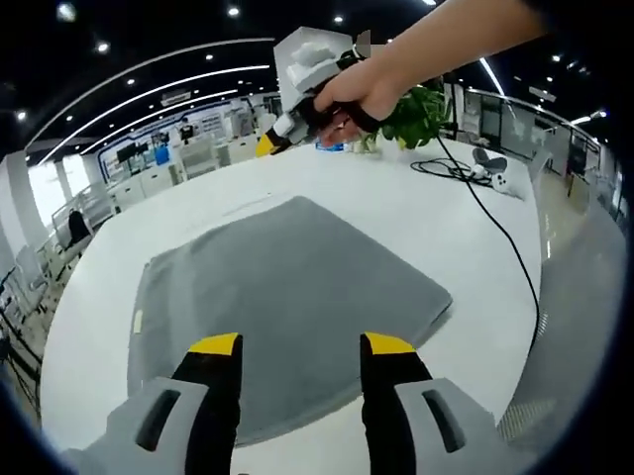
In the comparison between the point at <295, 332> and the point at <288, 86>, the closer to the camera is the point at <295, 332>.
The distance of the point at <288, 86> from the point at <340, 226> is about 388.6 centimeters.
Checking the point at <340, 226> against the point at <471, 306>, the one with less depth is the point at <471, 306>.
